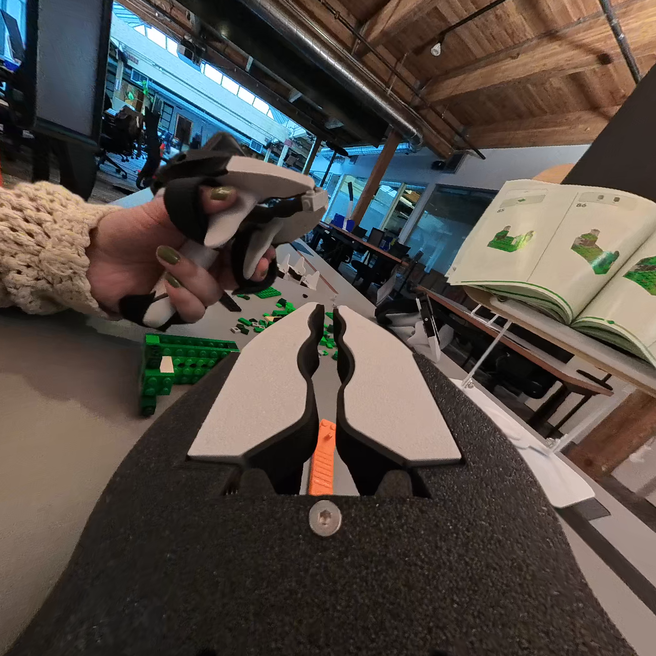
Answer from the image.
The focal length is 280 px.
Operator: How much distance separates the camera from pixel (41,84)?
A) 797 millimetres B) 448 millimetres
Robot: B) 448 millimetres
Operator: Depth-wise, how much farther is pixel (94,131) than pixel (43,541)?
A) 1058 millimetres B) 260 millimetres C) 525 millimetres
Robot: C) 525 millimetres
Operator: What's the distance from my viewpoint to pixel (647,654)?
A) 58 millimetres B) 105 millimetres C) 32 millimetres D) 189 millimetres
Robot: D) 189 millimetres
Operator: Camera distance of pixel (9,574)?
A) 23 millimetres B) 98 millimetres C) 47 millimetres
Robot: B) 98 millimetres
Operator: What's the depth of pixel (285,303) in this frame?
A) 269 millimetres B) 454 millimetres C) 764 millimetres
Robot: B) 454 millimetres
Operator: How far is pixel (378,21) from where the picture was taken?
A) 9693 millimetres B) 5812 millimetres C) 3485 millimetres
Robot: C) 3485 millimetres
